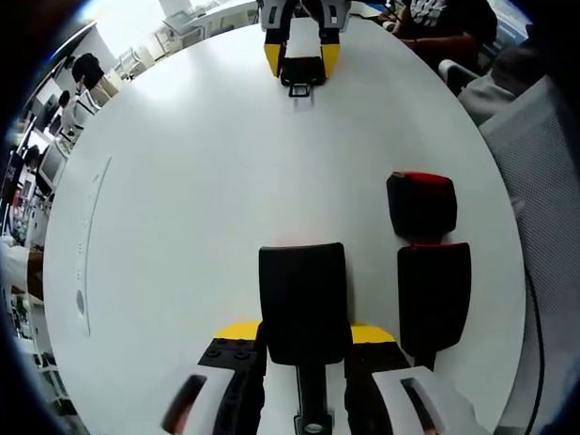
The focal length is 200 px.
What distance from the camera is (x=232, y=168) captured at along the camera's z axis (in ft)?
0.539

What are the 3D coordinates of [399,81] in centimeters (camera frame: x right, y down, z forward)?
(13.6, -17.8, 18.1)

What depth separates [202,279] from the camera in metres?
0.137

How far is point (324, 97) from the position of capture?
0.180 metres

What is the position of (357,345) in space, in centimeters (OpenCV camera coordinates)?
(2.9, 5.7, 7.2)

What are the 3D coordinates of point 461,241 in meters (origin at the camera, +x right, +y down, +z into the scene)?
(0.139, 0.018, 0.116)

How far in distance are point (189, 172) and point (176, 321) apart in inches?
5.34

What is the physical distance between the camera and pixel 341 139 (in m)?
0.159

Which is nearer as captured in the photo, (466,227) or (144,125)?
(466,227)

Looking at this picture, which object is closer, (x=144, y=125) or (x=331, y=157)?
(x=331, y=157)

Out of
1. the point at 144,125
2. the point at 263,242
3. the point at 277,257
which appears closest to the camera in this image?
the point at 277,257

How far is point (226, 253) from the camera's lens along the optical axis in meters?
0.141

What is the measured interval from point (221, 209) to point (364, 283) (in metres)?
0.121

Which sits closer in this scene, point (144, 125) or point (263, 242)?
point (263, 242)

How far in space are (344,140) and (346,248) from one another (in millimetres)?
93

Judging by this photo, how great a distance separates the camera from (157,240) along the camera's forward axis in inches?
6.08

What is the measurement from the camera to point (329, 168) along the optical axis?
0.495 ft

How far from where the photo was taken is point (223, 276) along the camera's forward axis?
0.136 metres

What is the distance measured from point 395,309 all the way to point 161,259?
0.192 m

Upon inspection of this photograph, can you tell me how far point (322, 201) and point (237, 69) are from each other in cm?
25.0

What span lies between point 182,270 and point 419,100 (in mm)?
302

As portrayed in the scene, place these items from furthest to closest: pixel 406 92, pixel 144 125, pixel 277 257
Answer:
pixel 144 125 > pixel 406 92 > pixel 277 257

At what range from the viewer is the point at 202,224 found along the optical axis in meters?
0.152
